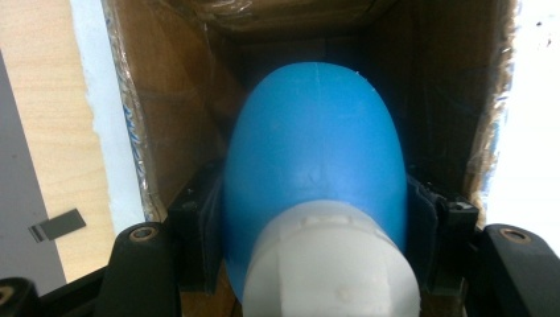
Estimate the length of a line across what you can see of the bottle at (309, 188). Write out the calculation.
True size ≈ 5.0 cm
Edge pixels: (225, 188), (404, 188)
Size in pixels = 404 - 225 = 179 px
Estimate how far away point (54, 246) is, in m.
0.306
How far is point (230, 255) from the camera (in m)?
0.080
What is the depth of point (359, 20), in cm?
17.0
